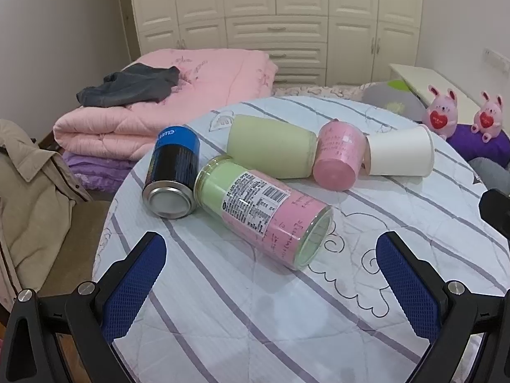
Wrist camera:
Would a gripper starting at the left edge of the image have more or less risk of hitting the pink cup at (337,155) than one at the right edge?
Less.
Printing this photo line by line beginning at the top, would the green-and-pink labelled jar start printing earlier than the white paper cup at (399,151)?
No.
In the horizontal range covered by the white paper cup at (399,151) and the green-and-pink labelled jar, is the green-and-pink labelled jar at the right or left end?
Left.
